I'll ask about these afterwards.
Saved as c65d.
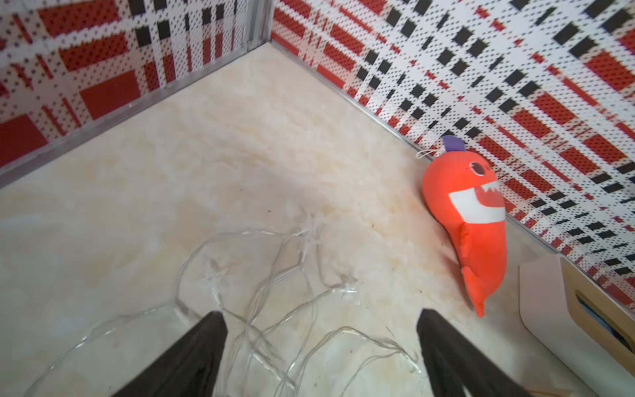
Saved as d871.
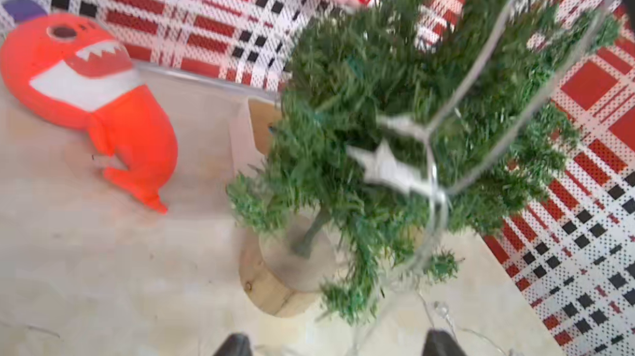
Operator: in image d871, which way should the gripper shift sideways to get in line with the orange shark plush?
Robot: Left
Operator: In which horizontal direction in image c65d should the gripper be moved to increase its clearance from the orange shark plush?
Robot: Left
